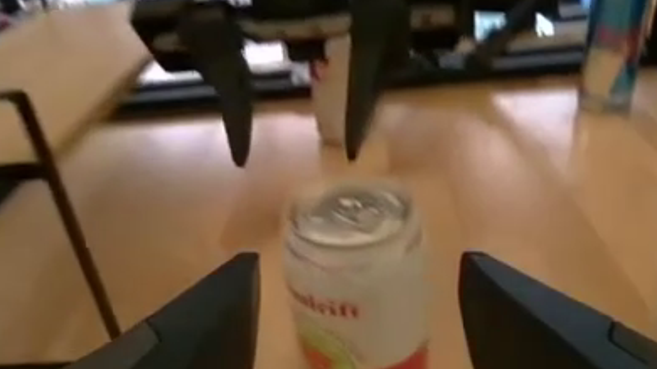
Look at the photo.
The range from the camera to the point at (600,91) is 0.551 m.
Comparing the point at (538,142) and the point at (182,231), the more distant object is the point at (538,142).
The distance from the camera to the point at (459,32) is 0.304 m.
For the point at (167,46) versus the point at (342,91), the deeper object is the point at (342,91).
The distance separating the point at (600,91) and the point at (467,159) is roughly 0.166 m.
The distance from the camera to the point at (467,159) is 0.506 m.
